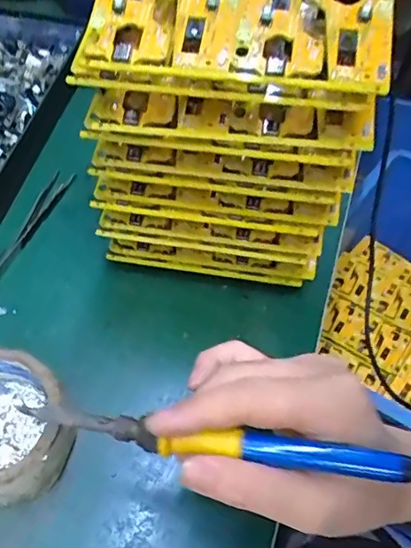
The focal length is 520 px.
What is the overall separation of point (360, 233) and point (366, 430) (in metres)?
0.710

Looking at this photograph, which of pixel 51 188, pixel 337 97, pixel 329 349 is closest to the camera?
pixel 337 97

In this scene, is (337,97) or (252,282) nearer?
(337,97)

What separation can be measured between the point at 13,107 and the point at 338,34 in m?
0.287

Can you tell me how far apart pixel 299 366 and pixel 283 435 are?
0.036 m

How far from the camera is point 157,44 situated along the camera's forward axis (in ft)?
0.872

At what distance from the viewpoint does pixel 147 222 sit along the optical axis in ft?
1.140

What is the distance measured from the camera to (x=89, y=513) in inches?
11.20

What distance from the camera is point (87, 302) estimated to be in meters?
0.365

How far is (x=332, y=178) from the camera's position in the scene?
0.304 meters

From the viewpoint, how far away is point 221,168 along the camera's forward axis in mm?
308

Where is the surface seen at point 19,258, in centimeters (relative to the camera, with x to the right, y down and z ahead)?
(-14.1, -1.1, 38.9)

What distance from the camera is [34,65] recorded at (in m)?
0.490

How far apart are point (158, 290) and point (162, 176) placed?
0.326ft

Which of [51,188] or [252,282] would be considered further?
[51,188]

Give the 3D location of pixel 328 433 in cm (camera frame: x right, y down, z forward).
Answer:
(5.5, 7.2, 23.0)

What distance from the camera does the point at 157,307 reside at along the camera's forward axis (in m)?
0.376

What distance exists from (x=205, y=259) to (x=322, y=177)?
0.104 m

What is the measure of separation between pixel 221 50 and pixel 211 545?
0.258 meters

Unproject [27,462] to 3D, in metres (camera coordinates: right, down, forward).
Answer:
(-0.096, 0.102, 0.261)

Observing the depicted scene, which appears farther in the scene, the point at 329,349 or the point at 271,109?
the point at 329,349

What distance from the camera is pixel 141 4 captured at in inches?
10.99

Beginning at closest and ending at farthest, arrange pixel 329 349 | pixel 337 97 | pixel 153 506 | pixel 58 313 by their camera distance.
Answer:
pixel 337 97
pixel 153 506
pixel 58 313
pixel 329 349
